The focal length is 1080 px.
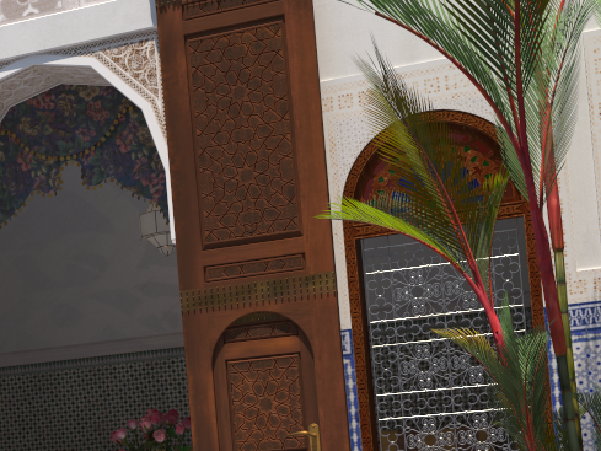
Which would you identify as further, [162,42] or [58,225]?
[58,225]

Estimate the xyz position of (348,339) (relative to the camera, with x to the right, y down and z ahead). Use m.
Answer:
(0.17, 0.40, 3.86)

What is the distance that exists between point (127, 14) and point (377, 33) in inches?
37.4

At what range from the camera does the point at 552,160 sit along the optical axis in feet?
9.58

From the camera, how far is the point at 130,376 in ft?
21.1

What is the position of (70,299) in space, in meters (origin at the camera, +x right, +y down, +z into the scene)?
(-1.41, 0.44, 6.60)

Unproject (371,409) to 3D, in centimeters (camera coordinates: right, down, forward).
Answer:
(26, 65, 386)

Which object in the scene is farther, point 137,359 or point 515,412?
point 137,359

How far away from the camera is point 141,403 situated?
6391 millimetres

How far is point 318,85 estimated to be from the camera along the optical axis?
3.98 meters

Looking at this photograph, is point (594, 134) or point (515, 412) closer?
point (515, 412)

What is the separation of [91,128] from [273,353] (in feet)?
4.29

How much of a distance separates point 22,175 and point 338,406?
1.75 m

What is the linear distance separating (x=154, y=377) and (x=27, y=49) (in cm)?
264

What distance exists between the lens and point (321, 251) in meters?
3.87

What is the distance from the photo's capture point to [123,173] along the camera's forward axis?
4.45 meters

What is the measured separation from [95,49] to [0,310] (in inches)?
115

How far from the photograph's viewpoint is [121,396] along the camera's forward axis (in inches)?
253

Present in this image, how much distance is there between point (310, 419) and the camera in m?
3.79

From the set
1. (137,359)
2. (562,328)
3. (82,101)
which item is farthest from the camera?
(137,359)

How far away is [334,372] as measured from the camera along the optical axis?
378 cm

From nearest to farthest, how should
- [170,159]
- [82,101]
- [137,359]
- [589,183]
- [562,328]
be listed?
[562,328] < [589,183] < [170,159] < [82,101] < [137,359]

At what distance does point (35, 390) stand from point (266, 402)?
10.3 ft
